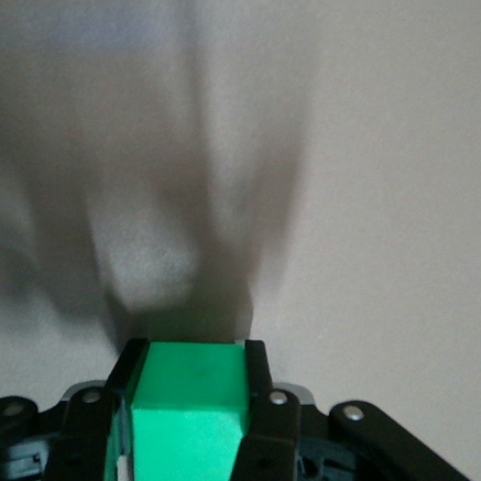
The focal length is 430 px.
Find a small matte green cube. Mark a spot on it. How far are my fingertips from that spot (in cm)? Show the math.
Where the fingertips would meet: at (195, 382), depth ≈ 16.4 cm
Small matte green cube: at (190, 401), depth ≈ 11.9 cm
Forward = object depth - fingertip depth = 11.9 - 16.4 = -4.5 cm
Right of the fingertips ≈ 0.2 cm
Down from the fingertips ≈ -1.2 cm
Straight-line distance = sqrt(forward^2 + right^2 + down^2) = sqrt((-4.5)^2 + 0.2^2 + (-1.2)^2) = 4.7 cm
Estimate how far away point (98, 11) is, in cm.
11.3
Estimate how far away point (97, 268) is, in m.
0.145
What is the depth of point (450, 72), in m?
0.137
